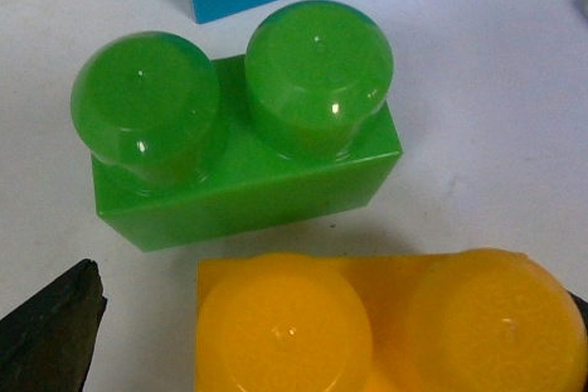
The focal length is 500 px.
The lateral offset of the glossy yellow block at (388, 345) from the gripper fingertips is 1.3 cm to the right.
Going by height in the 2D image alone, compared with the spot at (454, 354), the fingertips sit higher.
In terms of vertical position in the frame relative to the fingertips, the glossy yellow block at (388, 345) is further down.
